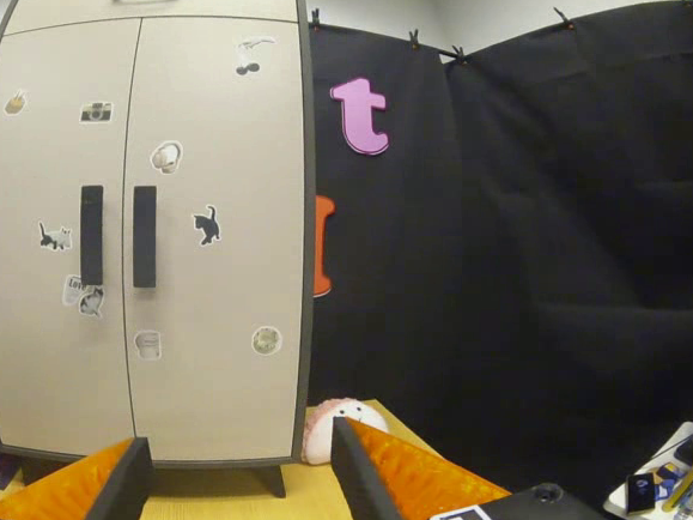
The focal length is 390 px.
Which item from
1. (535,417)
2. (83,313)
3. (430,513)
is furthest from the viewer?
(535,417)

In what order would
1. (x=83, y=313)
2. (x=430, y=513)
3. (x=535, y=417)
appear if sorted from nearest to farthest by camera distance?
(x=430, y=513) < (x=83, y=313) < (x=535, y=417)

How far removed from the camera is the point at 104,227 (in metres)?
0.45

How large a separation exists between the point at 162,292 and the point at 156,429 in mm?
262

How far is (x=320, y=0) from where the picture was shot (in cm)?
125.9

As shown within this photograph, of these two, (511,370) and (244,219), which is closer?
(244,219)

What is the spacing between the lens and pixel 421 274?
1.20 meters

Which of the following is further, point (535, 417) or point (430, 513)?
point (535, 417)

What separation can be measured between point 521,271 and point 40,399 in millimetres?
1241

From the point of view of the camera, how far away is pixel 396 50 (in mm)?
1152

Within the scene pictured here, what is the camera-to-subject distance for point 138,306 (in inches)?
18.78

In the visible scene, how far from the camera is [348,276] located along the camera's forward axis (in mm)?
1109

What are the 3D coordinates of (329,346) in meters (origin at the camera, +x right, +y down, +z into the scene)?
(-0.042, 0.288, 1.104)

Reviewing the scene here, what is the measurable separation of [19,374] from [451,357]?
1247 mm

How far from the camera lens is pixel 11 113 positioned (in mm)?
373

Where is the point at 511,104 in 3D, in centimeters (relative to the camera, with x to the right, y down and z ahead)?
(56.9, -54.8, 106.7)

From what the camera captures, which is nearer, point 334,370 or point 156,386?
point 156,386

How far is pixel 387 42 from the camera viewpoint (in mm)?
1138

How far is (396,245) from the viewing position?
1.16m

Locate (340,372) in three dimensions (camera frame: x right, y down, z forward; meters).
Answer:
(-0.006, 0.383, 1.126)

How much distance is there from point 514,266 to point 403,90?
0.71 m

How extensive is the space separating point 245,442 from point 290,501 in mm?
244

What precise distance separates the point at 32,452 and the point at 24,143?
1.949 feet
